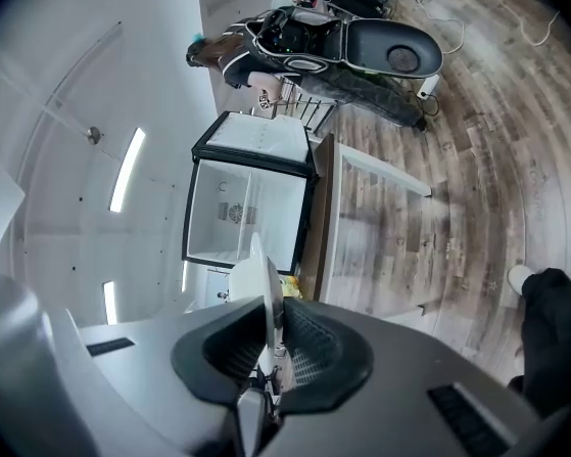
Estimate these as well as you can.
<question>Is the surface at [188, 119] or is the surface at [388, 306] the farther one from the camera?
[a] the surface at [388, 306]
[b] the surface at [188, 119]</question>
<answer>b</answer>
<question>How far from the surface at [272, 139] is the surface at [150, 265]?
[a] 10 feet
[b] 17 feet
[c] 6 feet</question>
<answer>b</answer>
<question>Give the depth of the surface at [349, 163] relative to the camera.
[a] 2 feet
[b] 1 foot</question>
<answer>a</answer>
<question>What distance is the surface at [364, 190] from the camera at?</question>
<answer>5 feet</answer>
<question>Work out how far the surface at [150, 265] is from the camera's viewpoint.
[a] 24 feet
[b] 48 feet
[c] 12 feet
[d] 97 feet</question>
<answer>c</answer>
